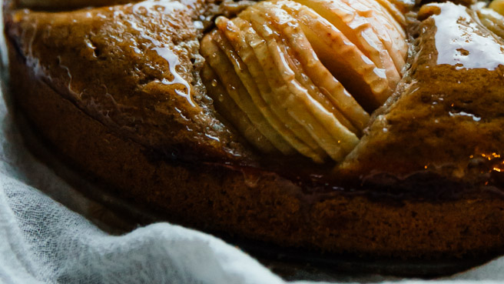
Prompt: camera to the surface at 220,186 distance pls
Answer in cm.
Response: 43.2 cm

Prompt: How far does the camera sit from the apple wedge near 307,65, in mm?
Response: 429 mm

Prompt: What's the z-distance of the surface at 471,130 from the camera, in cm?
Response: 42.8 cm

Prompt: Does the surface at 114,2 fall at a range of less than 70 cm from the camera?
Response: yes

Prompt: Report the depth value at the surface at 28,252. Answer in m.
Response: 0.430 m

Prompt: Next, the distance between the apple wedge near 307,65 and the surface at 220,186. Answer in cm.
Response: 4.0 cm

